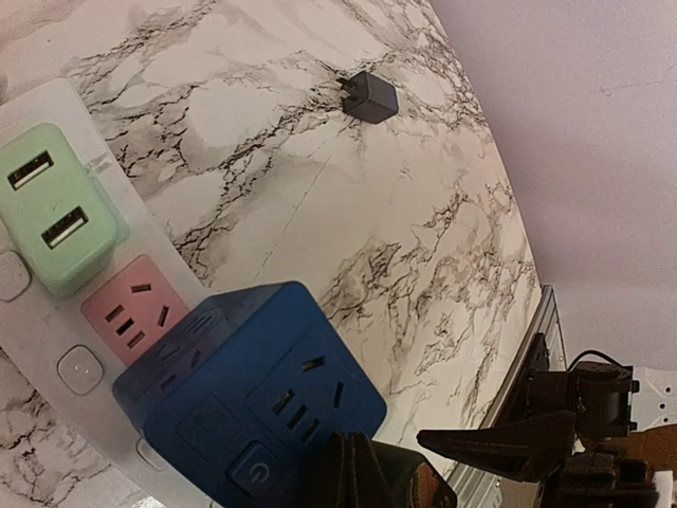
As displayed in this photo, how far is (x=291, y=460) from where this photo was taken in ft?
0.277

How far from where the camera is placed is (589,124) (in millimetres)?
396

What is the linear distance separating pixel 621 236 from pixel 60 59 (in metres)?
0.650

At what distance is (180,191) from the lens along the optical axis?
163mm

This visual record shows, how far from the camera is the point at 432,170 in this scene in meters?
0.324

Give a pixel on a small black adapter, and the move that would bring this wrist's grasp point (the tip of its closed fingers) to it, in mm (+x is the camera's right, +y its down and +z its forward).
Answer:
[370,98], offset (17, -167, 142)

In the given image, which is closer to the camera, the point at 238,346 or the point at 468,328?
the point at 238,346

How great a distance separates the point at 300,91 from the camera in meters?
0.227

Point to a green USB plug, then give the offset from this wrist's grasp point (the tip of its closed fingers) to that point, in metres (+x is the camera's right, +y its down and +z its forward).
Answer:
(53, 206), offset (-0.072, -0.066, -0.027)

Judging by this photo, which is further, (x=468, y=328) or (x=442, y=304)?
(x=468, y=328)

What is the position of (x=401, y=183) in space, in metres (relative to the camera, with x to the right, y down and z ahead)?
(0.046, -0.063, 0.286)

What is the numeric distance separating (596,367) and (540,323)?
0.164m

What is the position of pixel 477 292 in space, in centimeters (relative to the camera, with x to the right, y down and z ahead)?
(13.6, 3.3, 35.0)

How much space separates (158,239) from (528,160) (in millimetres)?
512

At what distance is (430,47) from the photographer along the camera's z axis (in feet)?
1.245

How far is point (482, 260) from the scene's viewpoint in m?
0.369

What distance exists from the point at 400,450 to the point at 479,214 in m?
0.311

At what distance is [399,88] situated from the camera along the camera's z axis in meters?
0.311

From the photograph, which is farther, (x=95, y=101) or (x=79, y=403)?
(x=95, y=101)

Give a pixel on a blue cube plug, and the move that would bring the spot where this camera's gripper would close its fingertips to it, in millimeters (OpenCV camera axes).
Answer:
[254, 392], offset (-23, -21, -11)
